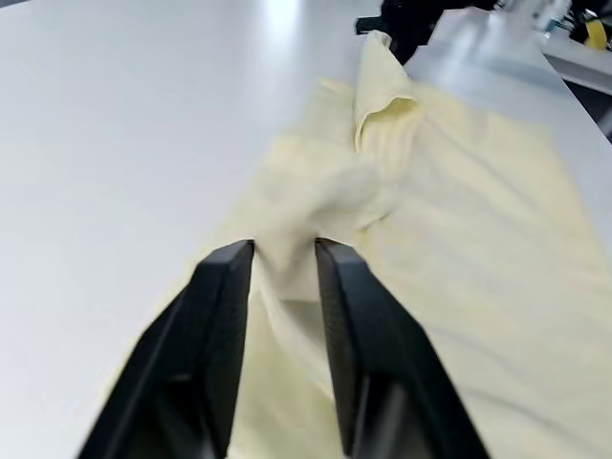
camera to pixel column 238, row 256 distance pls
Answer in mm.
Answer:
79
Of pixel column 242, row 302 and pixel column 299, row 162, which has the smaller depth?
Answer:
pixel column 242, row 302
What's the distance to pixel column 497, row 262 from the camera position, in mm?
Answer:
201
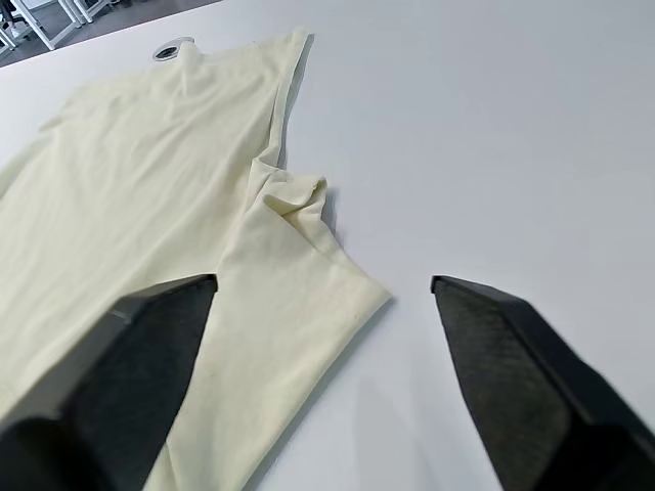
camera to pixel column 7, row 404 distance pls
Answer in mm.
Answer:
166
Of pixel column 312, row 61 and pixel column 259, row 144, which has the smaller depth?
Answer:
pixel column 259, row 144
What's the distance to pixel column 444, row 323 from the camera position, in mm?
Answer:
96
